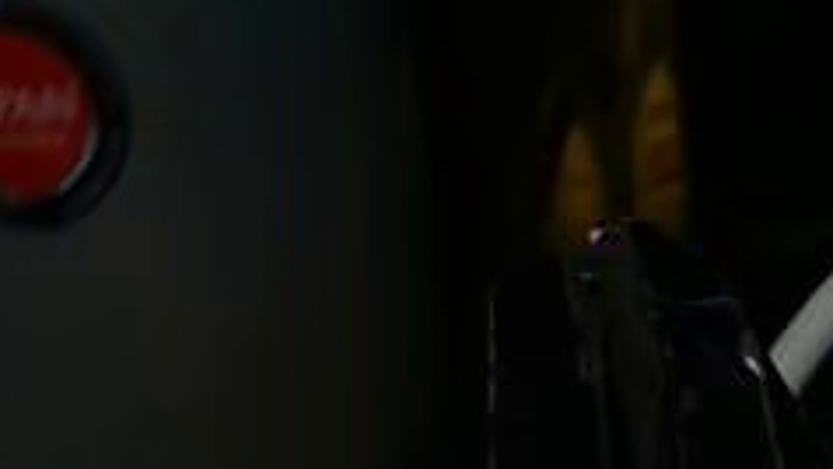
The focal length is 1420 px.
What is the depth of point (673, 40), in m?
0.36
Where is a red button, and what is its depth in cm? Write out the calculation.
Position in the image: (15, 96)
Edges: (21, 29), (21, 204)
Span in pixels = 204 − 29 = 175 px
Actual span ≈ 3.5 cm
Depth = focal length × actual span ÷ span in pixels = 1420 × 3.5 ÷ 175 = 28.4 cm
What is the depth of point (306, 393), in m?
0.30
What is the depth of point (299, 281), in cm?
29.8
